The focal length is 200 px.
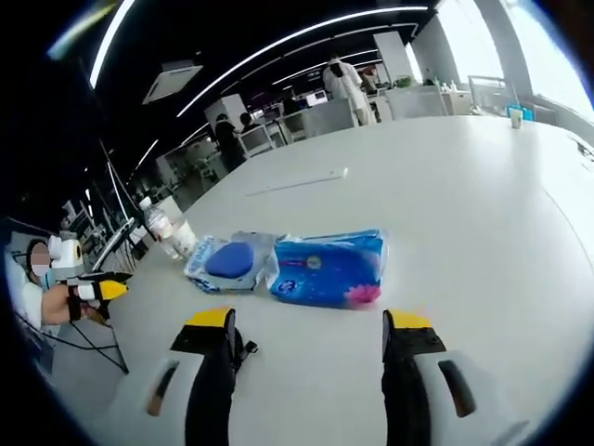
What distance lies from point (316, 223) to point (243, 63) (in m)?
4.497

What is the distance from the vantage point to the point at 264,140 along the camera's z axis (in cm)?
273.2

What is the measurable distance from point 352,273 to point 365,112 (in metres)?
2.557

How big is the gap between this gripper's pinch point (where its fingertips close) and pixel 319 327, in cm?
6.2

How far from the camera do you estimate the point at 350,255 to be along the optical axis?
0.682 ft

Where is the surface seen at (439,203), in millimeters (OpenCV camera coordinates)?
(201, -34, 241)

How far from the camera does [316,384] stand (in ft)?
0.410

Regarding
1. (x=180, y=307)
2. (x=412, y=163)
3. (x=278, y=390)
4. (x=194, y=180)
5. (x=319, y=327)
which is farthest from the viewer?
(x=194, y=180)

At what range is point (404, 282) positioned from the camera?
174 millimetres

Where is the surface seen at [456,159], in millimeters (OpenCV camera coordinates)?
(331, -146, 315)

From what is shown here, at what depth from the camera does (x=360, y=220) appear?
0.923ft

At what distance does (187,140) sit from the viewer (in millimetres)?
4457

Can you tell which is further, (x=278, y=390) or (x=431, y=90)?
(x=431, y=90)

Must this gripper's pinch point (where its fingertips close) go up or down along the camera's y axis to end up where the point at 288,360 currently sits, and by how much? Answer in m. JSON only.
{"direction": "down", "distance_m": 0.071}

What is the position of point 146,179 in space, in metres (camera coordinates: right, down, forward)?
(-4.232, -1.224, 3.821)

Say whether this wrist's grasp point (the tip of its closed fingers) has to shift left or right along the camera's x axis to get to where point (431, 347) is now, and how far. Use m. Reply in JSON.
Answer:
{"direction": "right", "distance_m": 0.041}

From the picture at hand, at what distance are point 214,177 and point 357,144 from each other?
434.9cm

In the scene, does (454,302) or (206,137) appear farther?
(206,137)

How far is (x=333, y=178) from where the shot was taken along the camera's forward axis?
0.436 meters

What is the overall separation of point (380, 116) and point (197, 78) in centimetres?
370.0

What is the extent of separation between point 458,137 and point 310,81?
120.42 inches

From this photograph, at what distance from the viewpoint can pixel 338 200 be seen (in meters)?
0.353

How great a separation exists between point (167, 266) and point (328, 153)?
597 millimetres

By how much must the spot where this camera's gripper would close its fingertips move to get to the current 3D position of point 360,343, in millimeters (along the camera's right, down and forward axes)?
(37, 47, 16)

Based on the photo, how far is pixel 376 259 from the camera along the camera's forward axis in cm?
18.8

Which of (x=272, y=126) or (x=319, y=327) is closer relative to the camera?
(x=319, y=327)

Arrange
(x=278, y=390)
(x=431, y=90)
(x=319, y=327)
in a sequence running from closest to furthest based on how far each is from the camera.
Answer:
(x=278, y=390), (x=319, y=327), (x=431, y=90)
